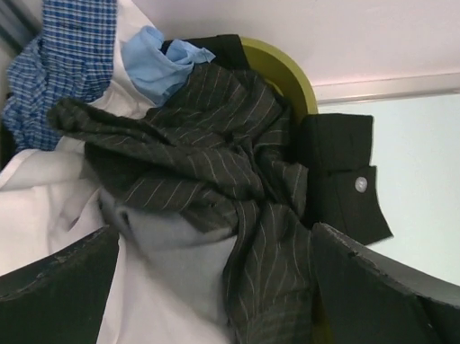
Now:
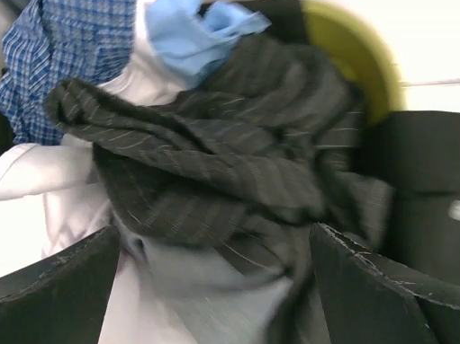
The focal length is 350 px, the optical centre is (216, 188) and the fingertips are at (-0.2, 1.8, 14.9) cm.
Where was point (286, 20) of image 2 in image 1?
[230, 52]
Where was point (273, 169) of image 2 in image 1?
[222, 157]
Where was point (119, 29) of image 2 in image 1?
[102, 61]
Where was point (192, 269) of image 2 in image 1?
[164, 230]
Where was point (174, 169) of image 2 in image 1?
[148, 157]
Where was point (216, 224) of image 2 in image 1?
[181, 197]
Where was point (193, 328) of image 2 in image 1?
[167, 275]
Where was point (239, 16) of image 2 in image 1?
[192, 50]
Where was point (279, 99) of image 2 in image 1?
[226, 111]
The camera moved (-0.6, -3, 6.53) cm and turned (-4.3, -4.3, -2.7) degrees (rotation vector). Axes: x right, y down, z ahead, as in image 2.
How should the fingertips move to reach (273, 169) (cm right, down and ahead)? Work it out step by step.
Match in image 1: (222, 157)
Lens distortion: small
Without the rotation = (222, 157) rotated by (4.3, 4.3, 2.7) degrees = (251, 131)
Parallax in y = 131 - 169 = -38 px
Pixels from centre = 131 - 188 = -57 px
Depth = (focal length * move down - pixels from centre * move ahead) / parallax = (350 * (-3) - (-57) * 6.53) / (-38) = (-1050 - (-372.21)) / (-38) = -677.79 / (-38) = 17.8 cm
Right of the camera = (x - centre x) * depth / focal length = (273 - 216) * 17.8 / 350 = 2.9 cm
Down from the camera = (y - centre y) * depth / focal length = (169 - 188) * 17.8 / 350 = -1.0 cm
From the fingertips = (right, down, depth) - fingertips = (2.9, -1.0, 17.8) - (-0.2, 1.8, 14.9) = (3.1, -2.8, 2.9) cm
Is that point where the fingertips would close? no
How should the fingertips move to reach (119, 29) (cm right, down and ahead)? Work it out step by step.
Match in image 1: (102, 61)
Lens distortion: small
Without the rotation = (102, 61) rotated by (4.3, 4.3, 2.7) degrees = (134, 29)
Parallax in x = 134 - 119 = 15 px
Pixels from centre = 134 - 216 = -82 px
Depth = (focal length * move right - pixels from centre * move ahead) / parallax = (350 * (-0.6) - (-82) * 6.53) / 15 = (-210 - (-535.46)) / 15 = 325.46 / 15 = 21.7 cm
Right of the camera = (x - centre x) * depth / focal length = (119 - 216) * 21.7 / 350 = -6.0 cm
Down from the camera = (y - centre y) * depth / focal length = (29 - 188) * 21.7 / 350 = -9.9 cm
From the fingertips = (right, down, depth) - fingertips = (-6.0, -9.9, 21.7) - (-0.2, 1.8, 14.9) = (-5.8, -11.7, 6.8) cm
Is that point where the fingertips would close? no
